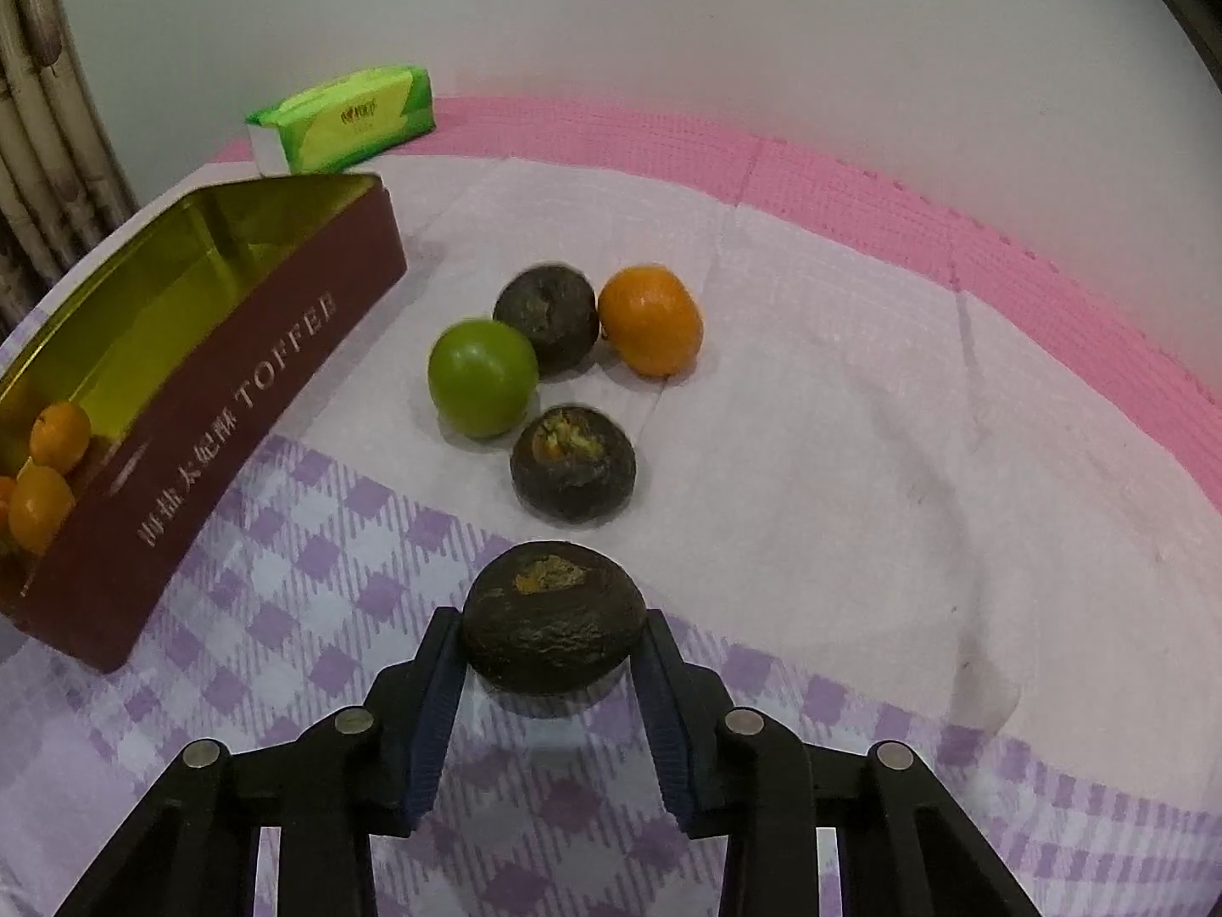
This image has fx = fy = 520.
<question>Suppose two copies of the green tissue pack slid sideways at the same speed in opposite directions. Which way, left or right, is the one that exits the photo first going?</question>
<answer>left</answer>
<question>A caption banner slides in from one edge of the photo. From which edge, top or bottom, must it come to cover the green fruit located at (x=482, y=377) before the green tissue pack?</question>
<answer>bottom</answer>
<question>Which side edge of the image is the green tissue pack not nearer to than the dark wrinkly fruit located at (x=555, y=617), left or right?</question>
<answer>right</answer>
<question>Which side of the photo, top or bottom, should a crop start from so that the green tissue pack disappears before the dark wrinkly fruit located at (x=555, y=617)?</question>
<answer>top</answer>
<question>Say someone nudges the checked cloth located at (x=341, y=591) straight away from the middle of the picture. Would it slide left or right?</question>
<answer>left</answer>
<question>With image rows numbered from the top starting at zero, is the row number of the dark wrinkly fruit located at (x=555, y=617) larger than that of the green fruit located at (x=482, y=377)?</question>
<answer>yes</answer>
